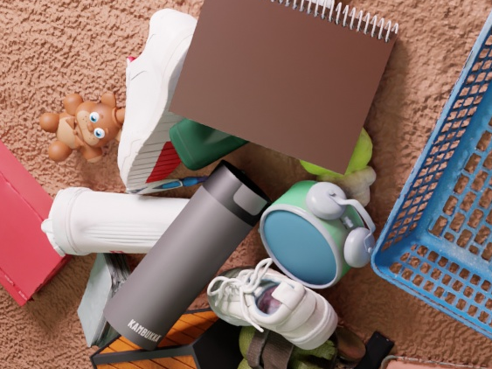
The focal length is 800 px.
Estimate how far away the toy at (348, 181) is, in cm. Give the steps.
Edge pixels: (305, 170), (370, 137)
Actual size across the view ≈ 8.6 cm
Apparent size = √((370 − 305)² + (170 − 137)²) = 73 px
Distance = focal length × actual size ÷ apparent size = 800 × 8.6 ÷ 73 = 94.2 cm
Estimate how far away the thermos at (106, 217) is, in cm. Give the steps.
Edge pixels: (44, 219), (168, 228)
Actual size across the view ≈ 16.8 cm
Apparent size = √((168 − 44)² + (228 − 219)²) = 124 px
Distance = focal length × actual size ÷ apparent size = 800 × 16.8 ÷ 124 = 108.4 cm
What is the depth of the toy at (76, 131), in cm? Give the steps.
Edge pixels: (39, 121), (124, 121)
Actual size across the view ≈ 11.3 cm
Apparent size = 124 − 39 = 85 px
Distance = focal length × actual size ÷ apparent size = 800 × 11.3 ÷ 85 = 106.4 cm
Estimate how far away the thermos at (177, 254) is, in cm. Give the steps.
Edge pixels: (248, 178), (121, 336)
Actual size across the view ≈ 25.1 cm
Apparent size = √((248 − 121)² + (336 − 178)²) = 203 px
Distance = focal length × actual size ÷ apparent size = 800 × 25.1 ÷ 203 = 98.9 cm
